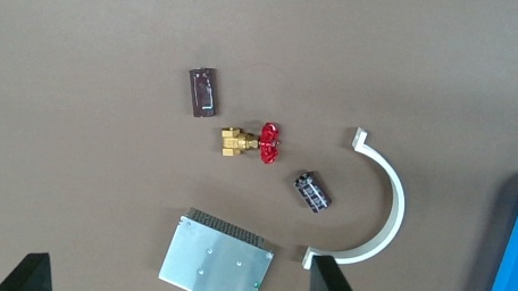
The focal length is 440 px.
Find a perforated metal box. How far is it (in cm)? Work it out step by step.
Position in the image: (216, 260)
Edge pixels: (172, 241), (262, 279)
Size in the image = √((262 − 172)² + (279 − 241)²) = 98 px
True size ≈ 12.9 cm
Distance = focal length × true size ÷ size in the image = 440 × 12.9 ÷ 98 = 57.9 cm
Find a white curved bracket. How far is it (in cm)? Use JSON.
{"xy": [372, 247], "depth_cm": 56.8}
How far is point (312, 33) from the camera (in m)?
0.558
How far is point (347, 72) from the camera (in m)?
0.559
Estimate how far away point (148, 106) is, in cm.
60.1
